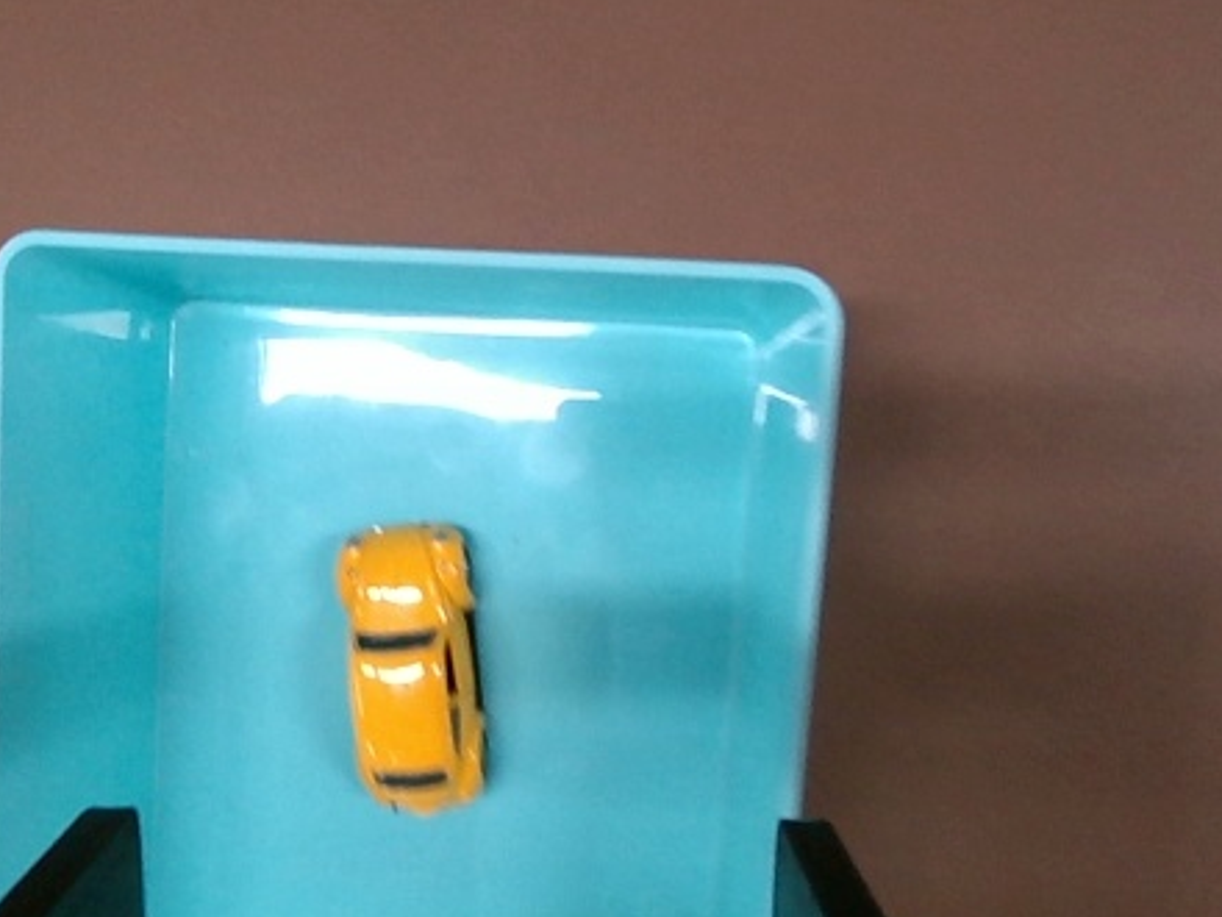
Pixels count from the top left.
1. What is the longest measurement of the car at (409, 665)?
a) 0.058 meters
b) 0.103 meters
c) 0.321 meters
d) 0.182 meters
b
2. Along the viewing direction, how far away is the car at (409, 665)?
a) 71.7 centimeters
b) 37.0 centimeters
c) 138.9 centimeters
b
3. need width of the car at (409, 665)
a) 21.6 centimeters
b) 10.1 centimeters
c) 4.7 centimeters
c
